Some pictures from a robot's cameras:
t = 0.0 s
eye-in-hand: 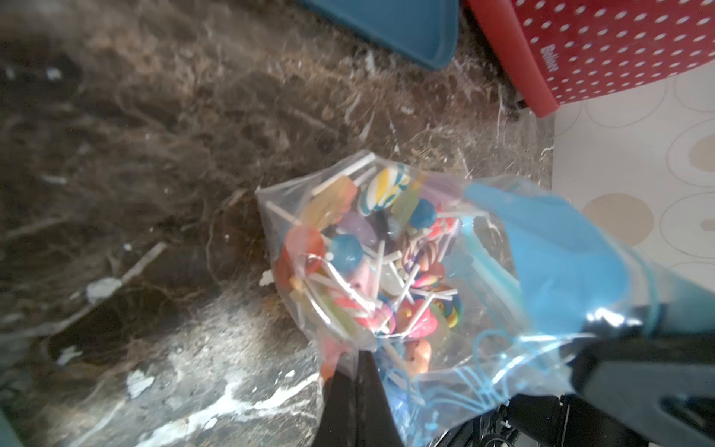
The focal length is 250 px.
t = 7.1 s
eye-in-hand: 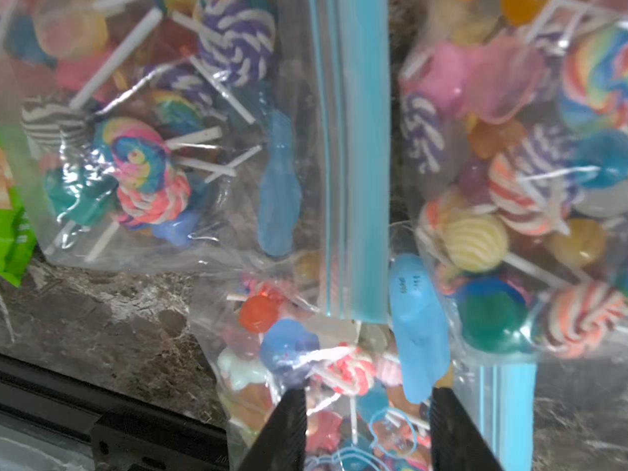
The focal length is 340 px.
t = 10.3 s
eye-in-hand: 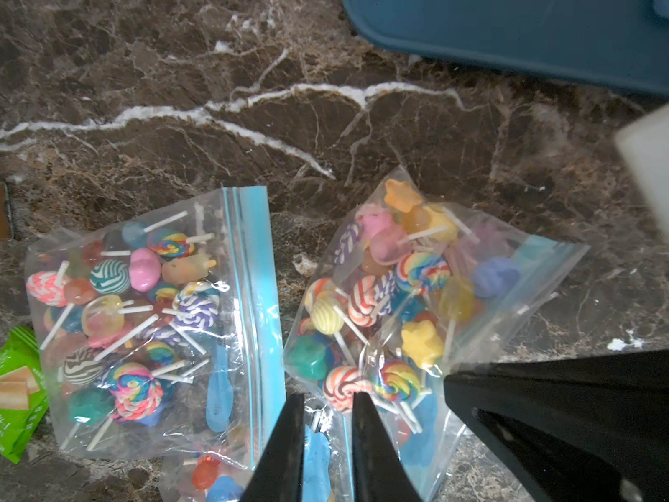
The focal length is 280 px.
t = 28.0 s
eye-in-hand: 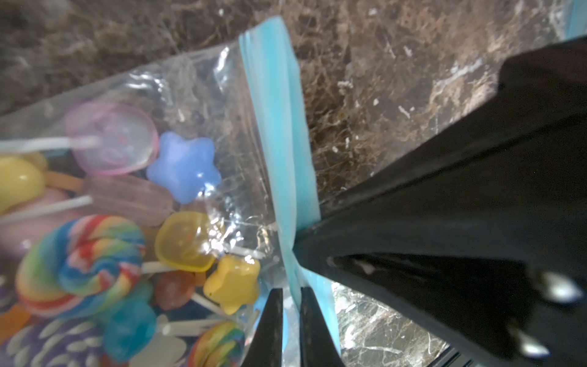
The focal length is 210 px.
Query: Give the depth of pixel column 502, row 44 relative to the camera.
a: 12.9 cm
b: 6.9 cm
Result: a
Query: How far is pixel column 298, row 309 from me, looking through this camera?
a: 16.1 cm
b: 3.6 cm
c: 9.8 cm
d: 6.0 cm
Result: c
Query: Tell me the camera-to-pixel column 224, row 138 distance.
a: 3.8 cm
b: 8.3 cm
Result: b
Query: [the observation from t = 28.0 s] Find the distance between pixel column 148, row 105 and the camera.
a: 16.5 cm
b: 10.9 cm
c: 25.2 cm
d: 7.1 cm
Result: d
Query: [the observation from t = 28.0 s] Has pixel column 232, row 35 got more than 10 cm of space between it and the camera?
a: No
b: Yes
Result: a
